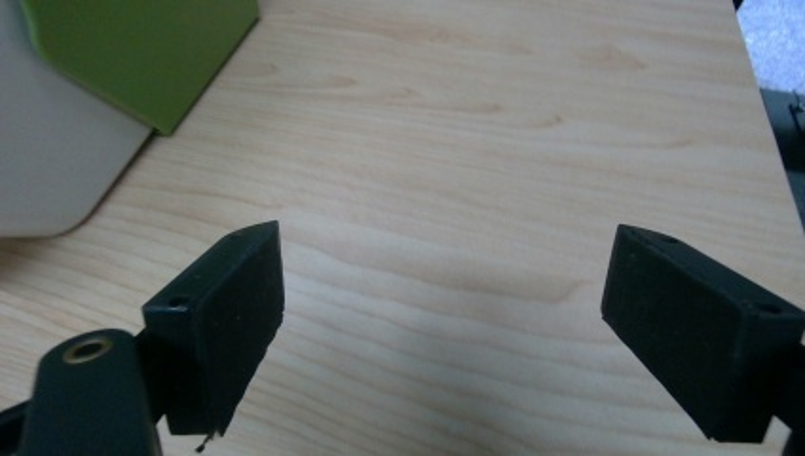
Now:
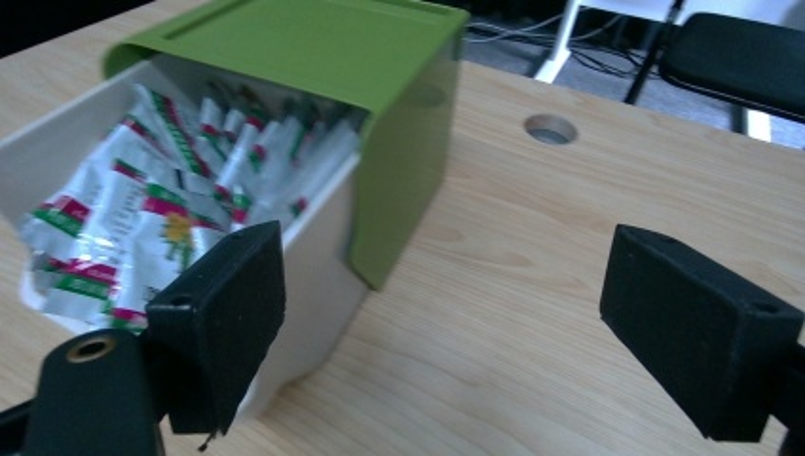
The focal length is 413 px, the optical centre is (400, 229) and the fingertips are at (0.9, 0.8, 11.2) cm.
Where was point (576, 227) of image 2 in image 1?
[411, 41]
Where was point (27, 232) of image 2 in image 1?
out of view
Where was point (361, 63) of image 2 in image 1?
out of view
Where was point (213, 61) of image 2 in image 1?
out of view
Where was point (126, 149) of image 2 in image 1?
out of view
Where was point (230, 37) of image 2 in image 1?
out of view
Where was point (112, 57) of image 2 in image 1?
out of view
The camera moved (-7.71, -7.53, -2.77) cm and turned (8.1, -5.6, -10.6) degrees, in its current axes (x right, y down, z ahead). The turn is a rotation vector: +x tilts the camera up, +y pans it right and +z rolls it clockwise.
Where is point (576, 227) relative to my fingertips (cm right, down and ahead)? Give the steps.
Same point in image 1: (411, 41)
Lens distortion: small
Without the rotation = (411, 41) rotated by (-8.1, 5.6, 10.6) degrees = (478, 114)
Parallax in y = 114 - 227 = -113 px
Pixels from centre = 114 - 229 = -115 px
Depth = (focal length * move down - pixels from centre * move ahead) / parallax = (413 * (-7.53) - (-115) * (-2.77)) / (-113) = (-3109.89 - 318.55) / (-113) = -3428.44 / (-113) = 30.3 cm
Right of the camera = (x - centre x) * depth / focal length = (576 - 400) * 30.3 / 413 = 12.9 cm
Down from the camera = (y - centre y) * depth / focal length = (227 - 229) * 30.3 / 413 = -0.1 cm
Offset = (right, down, depth) - fingertips = (12.9, -0.1, 30.3) - (0.9, 0.8, 11.2) = (12.0, -0.9, 19.1) cm
If I closed now, would that point be between the fingertips? no
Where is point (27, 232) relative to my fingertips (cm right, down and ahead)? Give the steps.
Same point in image 1: out of view, so can't triangulate
Depth by eye ≈ 16.3 cm
Right of the camera ≈ -14.9 cm
Down from the camera ≈ 0.1 cm
Offset = (right, down, depth) - fingertips = (-14.9, 0.1, 16.3) - (0.9, 0.8, 11.2) = (-15.8, -0.7, 5.1) cm
If I closed now, would that point be between the fingertips? no
